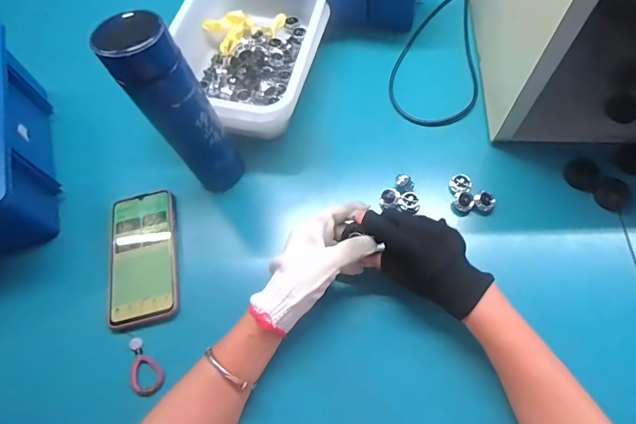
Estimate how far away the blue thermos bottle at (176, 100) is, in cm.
42.3
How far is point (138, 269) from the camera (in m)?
0.465
